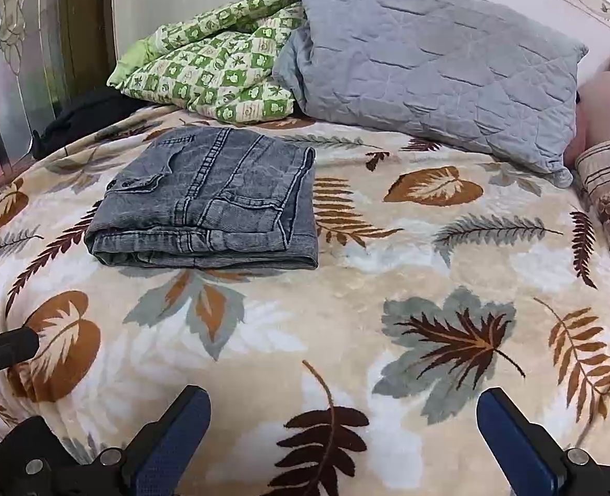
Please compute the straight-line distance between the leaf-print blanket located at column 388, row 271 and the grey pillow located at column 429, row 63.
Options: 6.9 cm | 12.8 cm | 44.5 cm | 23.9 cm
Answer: 44.5 cm
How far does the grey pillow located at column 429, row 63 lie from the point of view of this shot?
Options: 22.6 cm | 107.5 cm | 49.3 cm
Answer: 49.3 cm
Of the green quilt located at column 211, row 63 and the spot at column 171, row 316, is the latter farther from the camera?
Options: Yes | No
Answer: No
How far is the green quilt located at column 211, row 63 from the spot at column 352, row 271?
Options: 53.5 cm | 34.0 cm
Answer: 53.5 cm
